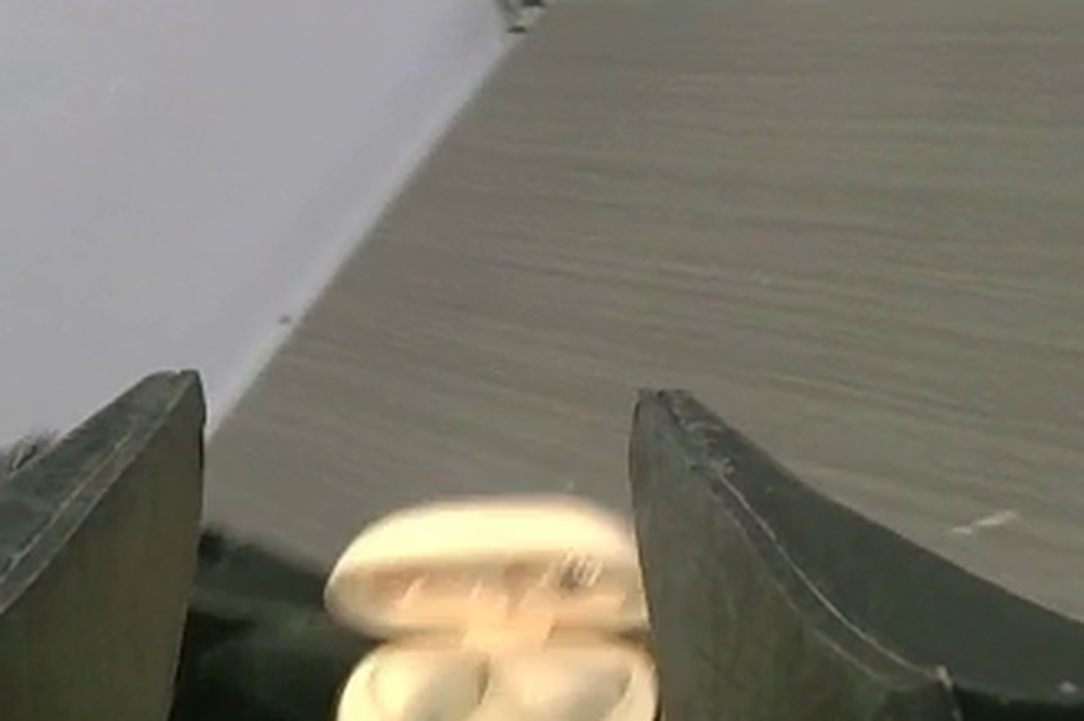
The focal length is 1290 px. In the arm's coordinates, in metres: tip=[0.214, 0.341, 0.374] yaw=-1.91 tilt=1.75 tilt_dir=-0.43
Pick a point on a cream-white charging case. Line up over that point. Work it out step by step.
Cream-white charging case: at (512, 680)
Spot straight below the gripper: (618, 700)
Error right in the image ≈ -0.015 m
Error up in the image ≈ 0.006 m
Image right, in the arm's axes = (cos(yaw), sin(yaw)) = (cos(-1.91), sin(-1.91)) = (-0.333, -0.943)
Image up, in the arm's axes = (-sin(yaw), cos(yaw)) = (0.943, -0.333)
Move = error right × image right + error up × image up = -0.015 × (-0.333, -0.943) + 0.006 × (0.943, -0.333) = (0.011, 0.012) m
New position = tip + move = (0.214, 0.341) + (0.011, 0.012) = (0.225, 0.353) m
Length of the move = √(0.011² + 0.012²) = 0.016 m
Already lined up (within 0.02 m)? 0.016 < 0.02, so yes
